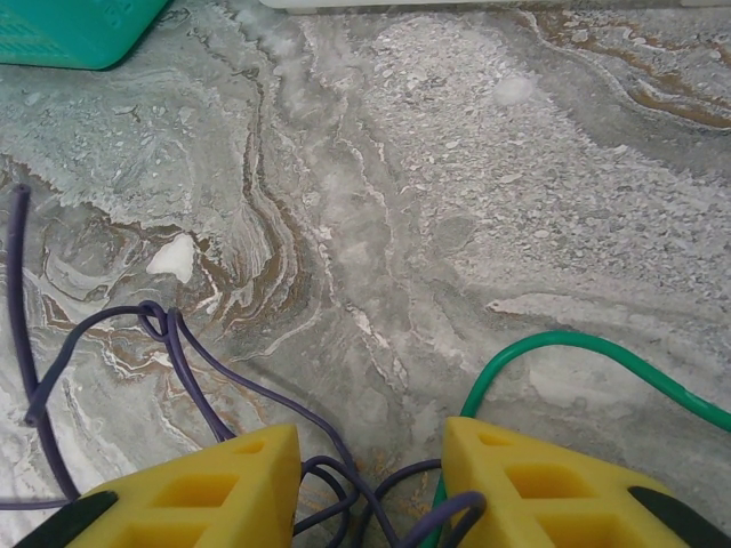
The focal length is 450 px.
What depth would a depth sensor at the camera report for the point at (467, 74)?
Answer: 5.9 in
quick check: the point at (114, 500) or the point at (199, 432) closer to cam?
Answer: The point at (114, 500)
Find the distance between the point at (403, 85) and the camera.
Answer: 6.2 in
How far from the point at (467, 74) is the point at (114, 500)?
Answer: 5.9 in
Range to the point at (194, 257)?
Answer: 6.0 in
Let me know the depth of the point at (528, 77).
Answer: 5.6 in
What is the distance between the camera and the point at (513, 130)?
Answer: 5.3 in
